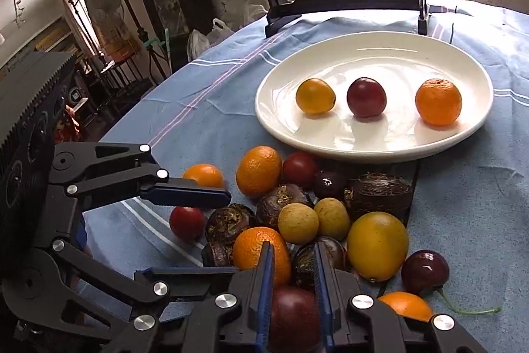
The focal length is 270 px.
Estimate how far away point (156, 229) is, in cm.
23.6
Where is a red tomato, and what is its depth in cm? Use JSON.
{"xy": [186, 221], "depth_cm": 20.3}
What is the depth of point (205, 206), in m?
0.174
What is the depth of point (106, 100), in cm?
300.7
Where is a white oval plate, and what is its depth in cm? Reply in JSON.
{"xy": [401, 61], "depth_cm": 30.7}
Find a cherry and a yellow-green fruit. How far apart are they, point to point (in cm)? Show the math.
Cherry: pixel (425, 268), depth ≈ 12.9 cm
Yellow-green fruit: pixel (377, 238), depth ≈ 14.4 cm
Offset in the image plane ≈ 2.9 cm
Depth offset = 14.4 - 12.9 = 1.5 cm
Straight-line distance = √(offset in the image plane² + depth offset²) = √(2.9² + 1.5²) = 3.3 cm
